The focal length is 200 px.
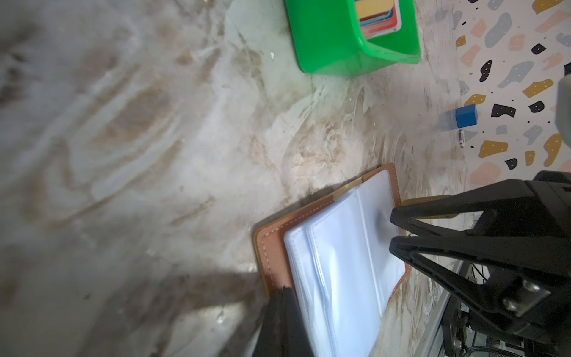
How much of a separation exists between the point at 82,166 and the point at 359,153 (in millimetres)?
160

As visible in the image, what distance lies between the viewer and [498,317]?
0.129m

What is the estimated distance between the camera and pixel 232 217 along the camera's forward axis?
88mm

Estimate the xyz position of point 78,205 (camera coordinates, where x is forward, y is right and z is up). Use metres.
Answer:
(0.058, -0.059, -0.005)

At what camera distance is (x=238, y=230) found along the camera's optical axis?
90 mm

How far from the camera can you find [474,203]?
0.138 metres

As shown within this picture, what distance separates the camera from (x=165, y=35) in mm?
75

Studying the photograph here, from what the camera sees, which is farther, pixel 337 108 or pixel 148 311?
pixel 337 108

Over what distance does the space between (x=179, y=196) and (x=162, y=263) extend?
0.022 metres

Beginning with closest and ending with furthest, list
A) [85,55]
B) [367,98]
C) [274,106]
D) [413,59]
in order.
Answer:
[85,55], [274,106], [413,59], [367,98]

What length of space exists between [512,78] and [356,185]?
626 mm

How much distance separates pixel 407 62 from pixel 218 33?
0.367 ft

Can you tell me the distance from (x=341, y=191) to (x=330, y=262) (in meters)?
0.047

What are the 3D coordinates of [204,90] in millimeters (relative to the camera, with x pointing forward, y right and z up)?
(83, -32, 37)

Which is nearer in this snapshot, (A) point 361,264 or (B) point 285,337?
(B) point 285,337

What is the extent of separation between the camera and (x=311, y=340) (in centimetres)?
10.2

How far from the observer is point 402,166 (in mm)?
219

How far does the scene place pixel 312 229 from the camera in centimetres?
10.6

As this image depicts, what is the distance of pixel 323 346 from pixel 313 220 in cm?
6.2

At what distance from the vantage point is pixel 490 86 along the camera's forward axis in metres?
0.496

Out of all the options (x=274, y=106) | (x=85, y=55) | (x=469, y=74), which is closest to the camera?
(x=85, y=55)

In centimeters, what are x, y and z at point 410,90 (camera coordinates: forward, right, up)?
(24.9, 15.9, 11.1)

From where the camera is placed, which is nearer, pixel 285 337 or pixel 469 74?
pixel 285 337

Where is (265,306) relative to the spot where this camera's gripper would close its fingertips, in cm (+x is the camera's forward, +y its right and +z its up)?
(0.2, -0.8, -0.4)

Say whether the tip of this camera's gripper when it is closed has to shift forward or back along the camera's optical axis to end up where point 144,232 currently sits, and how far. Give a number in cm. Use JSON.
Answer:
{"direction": "back", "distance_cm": 2.8}

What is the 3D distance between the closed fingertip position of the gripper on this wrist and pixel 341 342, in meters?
0.053

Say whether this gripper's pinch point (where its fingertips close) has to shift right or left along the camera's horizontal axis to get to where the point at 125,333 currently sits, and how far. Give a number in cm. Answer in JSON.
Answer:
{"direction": "left", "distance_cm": 4.9}
